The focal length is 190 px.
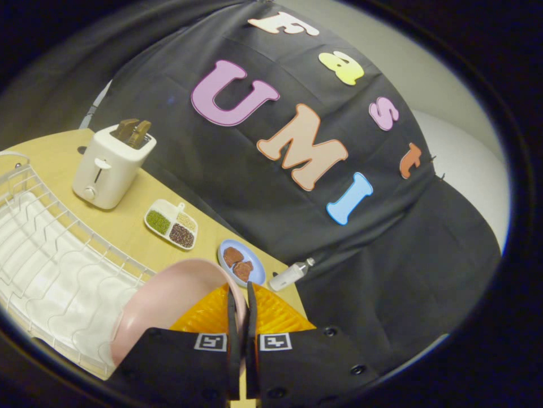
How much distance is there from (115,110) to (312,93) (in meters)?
0.869

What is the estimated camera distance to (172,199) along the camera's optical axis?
574 millimetres

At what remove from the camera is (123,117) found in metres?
0.518

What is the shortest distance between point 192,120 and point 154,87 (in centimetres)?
27.0

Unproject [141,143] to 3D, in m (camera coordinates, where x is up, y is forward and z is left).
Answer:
(0.184, 0.359, 0.318)

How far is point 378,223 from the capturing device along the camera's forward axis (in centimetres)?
102.6

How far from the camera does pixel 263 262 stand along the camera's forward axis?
0.750 m

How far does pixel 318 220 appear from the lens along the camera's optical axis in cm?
91.7

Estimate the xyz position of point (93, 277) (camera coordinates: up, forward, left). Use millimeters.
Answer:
(-135, 167, 278)

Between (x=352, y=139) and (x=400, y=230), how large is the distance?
2.542ft

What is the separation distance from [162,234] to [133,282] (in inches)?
7.29

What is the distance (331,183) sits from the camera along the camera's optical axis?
84.8 centimetres

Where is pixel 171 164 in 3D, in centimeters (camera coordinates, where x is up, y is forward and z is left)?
(19.5, 66.7, 40.6)

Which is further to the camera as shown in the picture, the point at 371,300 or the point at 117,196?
the point at 371,300

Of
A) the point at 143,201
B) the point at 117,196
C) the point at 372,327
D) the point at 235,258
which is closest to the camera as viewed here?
the point at 117,196

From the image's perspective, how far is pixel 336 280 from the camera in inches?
42.71

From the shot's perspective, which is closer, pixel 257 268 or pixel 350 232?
pixel 257 268

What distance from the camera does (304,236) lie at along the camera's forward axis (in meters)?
0.930

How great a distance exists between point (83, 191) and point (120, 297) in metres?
0.285

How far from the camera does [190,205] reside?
0.637 meters

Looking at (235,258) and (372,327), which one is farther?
(372,327)

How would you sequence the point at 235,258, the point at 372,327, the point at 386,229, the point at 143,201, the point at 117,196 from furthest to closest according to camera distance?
1. the point at 386,229
2. the point at 372,327
3. the point at 235,258
4. the point at 143,201
5. the point at 117,196

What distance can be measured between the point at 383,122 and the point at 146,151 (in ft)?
3.480
